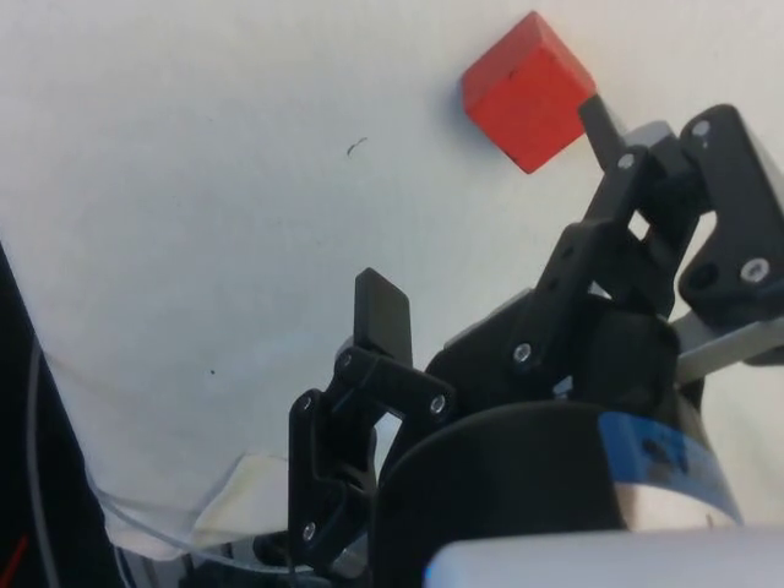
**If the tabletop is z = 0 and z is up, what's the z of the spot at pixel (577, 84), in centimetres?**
5.3

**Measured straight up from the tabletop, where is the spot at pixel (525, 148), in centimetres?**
5.1

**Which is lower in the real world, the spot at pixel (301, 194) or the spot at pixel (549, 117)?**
spot at pixel (301, 194)

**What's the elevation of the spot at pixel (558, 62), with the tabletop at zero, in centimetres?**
5.3

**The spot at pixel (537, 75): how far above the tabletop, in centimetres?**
5.3

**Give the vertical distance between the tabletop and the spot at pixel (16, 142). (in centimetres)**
0.0

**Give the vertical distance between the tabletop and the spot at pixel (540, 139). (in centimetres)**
5.2

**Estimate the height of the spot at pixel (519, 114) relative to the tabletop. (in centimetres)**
5.2

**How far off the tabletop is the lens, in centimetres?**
39.9

